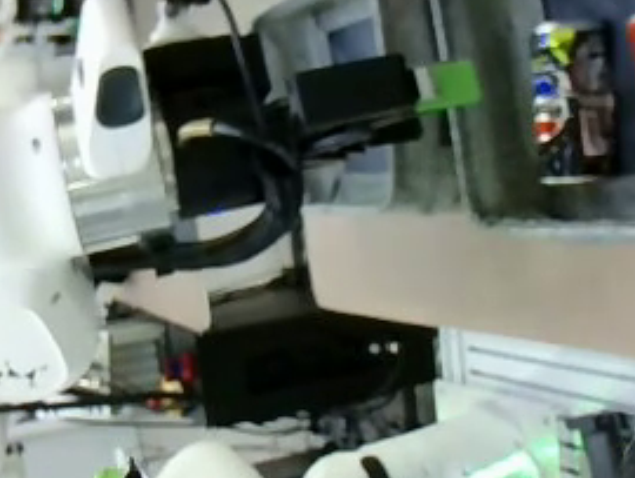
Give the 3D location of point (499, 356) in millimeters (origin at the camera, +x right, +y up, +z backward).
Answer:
(216, -139, -1000)

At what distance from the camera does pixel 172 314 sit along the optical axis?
2152 millimetres

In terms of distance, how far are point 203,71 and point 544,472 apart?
673mm

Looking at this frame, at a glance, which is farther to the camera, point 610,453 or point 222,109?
point 610,453

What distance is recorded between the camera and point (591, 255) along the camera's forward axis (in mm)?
633

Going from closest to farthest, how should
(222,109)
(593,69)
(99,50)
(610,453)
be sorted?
(99,50) < (222,109) < (593,69) < (610,453)

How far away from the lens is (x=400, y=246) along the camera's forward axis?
88.9cm

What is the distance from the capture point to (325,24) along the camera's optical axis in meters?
0.940

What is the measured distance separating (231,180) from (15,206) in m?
0.108

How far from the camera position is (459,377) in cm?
108.2

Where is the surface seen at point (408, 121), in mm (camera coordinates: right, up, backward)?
(47, 62, -448)

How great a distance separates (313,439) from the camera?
3.134 metres

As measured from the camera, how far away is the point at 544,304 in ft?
2.270

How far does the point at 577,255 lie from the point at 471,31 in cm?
19.0

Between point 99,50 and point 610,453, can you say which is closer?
point 99,50

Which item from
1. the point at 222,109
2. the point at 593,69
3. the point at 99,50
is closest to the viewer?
the point at 99,50

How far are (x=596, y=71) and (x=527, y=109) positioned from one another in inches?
3.47

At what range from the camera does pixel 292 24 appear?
956mm

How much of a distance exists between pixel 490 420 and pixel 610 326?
0.380 meters

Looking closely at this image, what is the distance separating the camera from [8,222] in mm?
404

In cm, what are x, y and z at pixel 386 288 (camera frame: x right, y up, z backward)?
(7.5, -5.3, -92.9)

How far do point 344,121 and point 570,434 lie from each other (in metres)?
0.597
